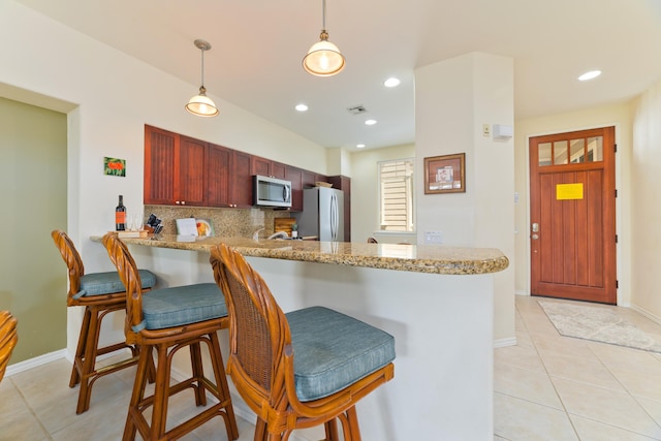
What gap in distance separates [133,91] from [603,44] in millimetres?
4330

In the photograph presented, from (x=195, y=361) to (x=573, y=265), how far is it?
4.95 meters

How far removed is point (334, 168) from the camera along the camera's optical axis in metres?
5.73

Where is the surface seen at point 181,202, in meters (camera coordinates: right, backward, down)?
(-1.63, -2.98, -0.19)

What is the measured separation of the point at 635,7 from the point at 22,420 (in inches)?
194

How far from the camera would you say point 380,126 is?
4480mm

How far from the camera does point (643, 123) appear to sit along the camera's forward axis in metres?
3.30

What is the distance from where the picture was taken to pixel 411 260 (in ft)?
2.63

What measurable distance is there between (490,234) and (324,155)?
3.80 metres

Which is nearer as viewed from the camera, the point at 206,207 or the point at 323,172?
the point at 206,207

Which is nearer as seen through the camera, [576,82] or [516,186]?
[576,82]

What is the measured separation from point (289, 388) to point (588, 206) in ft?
16.4

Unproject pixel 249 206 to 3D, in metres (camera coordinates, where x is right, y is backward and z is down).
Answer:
(-1.15, -3.88, -0.21)

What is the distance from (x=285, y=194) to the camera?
4.39 meters

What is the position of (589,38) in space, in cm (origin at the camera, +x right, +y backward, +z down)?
(223, -236, -157)

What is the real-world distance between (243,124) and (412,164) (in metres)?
3.36

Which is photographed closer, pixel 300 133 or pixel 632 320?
pixel 632 320

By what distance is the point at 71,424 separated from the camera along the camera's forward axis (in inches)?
62.4

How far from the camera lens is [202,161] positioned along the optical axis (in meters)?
3.21

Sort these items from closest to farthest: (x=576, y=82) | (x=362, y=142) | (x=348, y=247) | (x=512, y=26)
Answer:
(x=348, y=247)
(x=512, y=26)
(x=576, y=82)
(x=362, y=142)

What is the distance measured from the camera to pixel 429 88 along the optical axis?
2789 millimetres

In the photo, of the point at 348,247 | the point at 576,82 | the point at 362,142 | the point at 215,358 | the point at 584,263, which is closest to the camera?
the point at 348,247

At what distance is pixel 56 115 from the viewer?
2.40m
